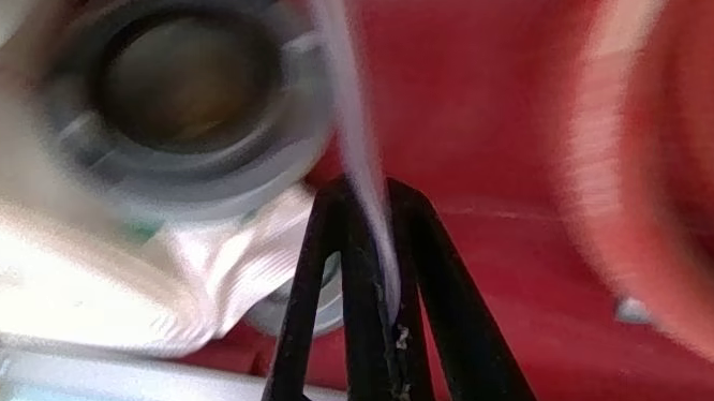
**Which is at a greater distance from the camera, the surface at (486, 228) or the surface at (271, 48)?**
the surface at (486, 228)

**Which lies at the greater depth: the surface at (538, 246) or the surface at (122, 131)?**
the surface at (538, 246)

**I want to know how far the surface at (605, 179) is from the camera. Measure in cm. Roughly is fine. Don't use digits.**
fifteen centimetres

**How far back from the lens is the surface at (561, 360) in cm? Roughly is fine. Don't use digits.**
forty-six centimetres

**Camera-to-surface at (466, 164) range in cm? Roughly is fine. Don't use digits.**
forty-four centimetres

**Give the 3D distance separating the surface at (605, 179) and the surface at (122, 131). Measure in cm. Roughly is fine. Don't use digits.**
sixteen centimetres

